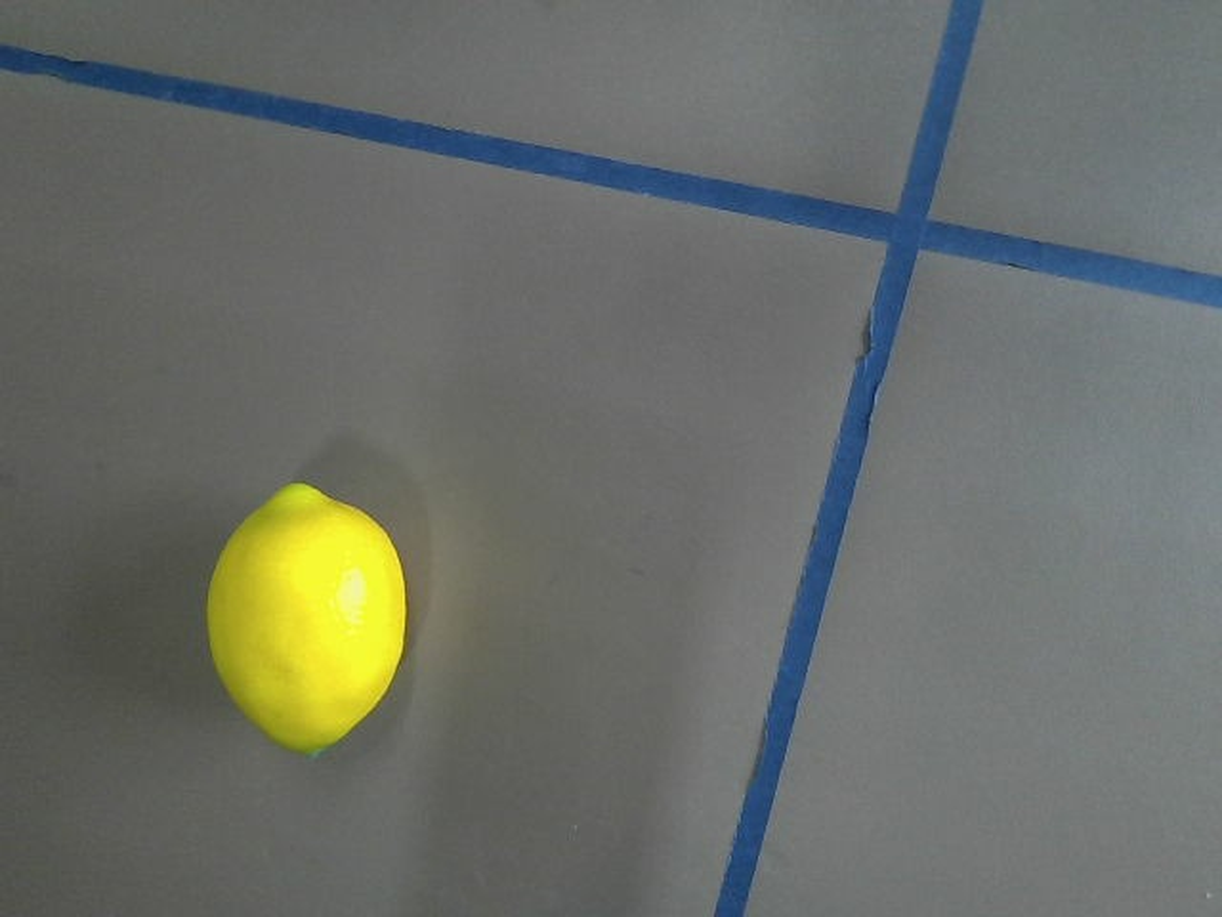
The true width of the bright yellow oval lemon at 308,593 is 72 millimetres.
